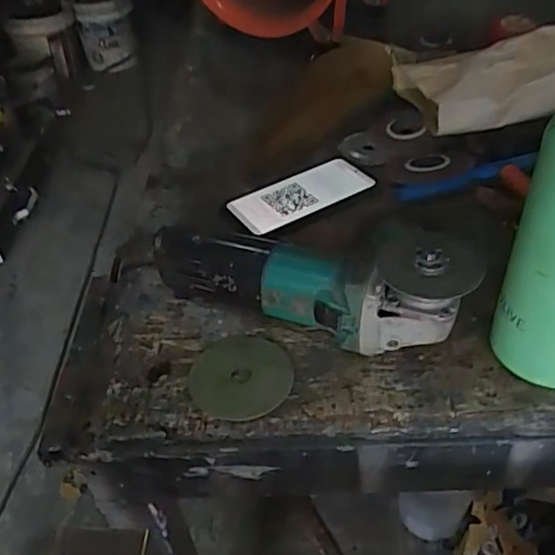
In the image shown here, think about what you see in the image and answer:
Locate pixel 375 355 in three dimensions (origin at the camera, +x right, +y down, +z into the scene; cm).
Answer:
(7.9, 6.3, 47.2)

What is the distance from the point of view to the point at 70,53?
2174 millimetres

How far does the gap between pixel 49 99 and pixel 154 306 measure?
176.6cm

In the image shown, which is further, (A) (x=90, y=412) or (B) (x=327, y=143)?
(B) (x=327, y=143)

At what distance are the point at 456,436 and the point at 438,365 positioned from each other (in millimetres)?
57

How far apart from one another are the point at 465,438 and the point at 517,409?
44 millimetres

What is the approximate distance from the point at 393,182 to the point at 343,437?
0.310 m

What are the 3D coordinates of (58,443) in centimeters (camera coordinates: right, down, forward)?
(-16.5, 12.5, 44.3)

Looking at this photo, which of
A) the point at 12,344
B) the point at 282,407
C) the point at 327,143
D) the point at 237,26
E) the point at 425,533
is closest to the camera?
the point at 282,407

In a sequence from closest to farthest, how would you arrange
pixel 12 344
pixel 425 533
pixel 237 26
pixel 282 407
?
pixel 282 407 → pixel 237 26 → pixel 425 533 → pixel 12 344

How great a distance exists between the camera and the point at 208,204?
0.638 metres

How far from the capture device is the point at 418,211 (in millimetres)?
604

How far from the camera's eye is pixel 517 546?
911mm

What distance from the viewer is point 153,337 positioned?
0.497m

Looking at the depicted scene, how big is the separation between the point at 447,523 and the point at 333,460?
70.7 centimetres

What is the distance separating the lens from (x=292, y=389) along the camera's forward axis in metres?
0.453

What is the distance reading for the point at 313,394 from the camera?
0.450 m

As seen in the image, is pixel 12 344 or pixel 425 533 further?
pixel 12 344

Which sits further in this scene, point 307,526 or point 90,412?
point 307,526

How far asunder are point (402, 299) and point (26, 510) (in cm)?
102.0

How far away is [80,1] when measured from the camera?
6.772 feet

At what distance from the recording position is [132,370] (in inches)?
18.93

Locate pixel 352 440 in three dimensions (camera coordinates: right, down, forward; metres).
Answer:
(0.056, 0.122, 0.437)
